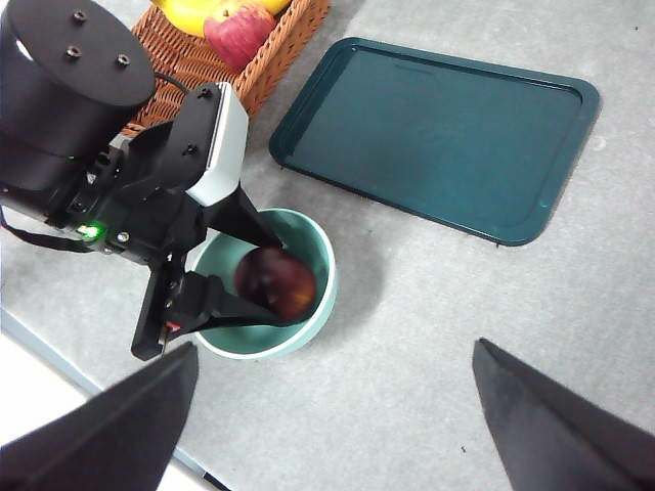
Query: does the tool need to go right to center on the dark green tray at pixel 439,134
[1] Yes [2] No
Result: [1] Yes
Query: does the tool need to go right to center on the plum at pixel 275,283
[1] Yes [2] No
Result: [2] No
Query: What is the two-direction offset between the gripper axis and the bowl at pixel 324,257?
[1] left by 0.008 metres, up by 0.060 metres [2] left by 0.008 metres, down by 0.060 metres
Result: [2] left by 0.008 metres, down by 0.060 metres
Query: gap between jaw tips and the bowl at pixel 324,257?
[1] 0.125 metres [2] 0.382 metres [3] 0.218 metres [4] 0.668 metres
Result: [3] 0.218 metres
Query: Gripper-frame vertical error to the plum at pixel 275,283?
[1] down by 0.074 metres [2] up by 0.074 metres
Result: [1] down by 0.074 metres
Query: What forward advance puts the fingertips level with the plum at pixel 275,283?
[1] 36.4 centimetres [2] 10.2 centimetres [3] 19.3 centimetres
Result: [3] 19.3 centimetres
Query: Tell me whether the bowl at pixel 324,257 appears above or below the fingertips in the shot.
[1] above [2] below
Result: [1] above
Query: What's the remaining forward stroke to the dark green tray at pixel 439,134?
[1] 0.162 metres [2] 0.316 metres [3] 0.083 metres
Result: [2] 0.316 metres
